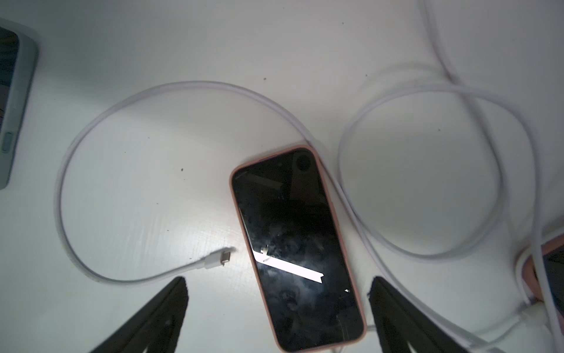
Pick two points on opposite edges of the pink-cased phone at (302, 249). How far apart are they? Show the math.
True size ≈ 7.6 cm
Opposite edges: (252, 264), (342, 239)
Size in pixels = √((342 - 252)² + (264 - 239)²) = 93 px
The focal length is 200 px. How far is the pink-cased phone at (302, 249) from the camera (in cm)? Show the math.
Distance = focal length × true size / size in pixels = 200 × 7.6 / 93 = 16.3 cm
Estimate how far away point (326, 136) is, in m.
0.162
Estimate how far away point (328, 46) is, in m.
0.160
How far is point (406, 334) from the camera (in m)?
0.070
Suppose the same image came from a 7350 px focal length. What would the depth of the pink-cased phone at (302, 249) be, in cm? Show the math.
Distance = focal length × true size / size in pixels = 7350 × 7.6 / 93 = 600.6 cm
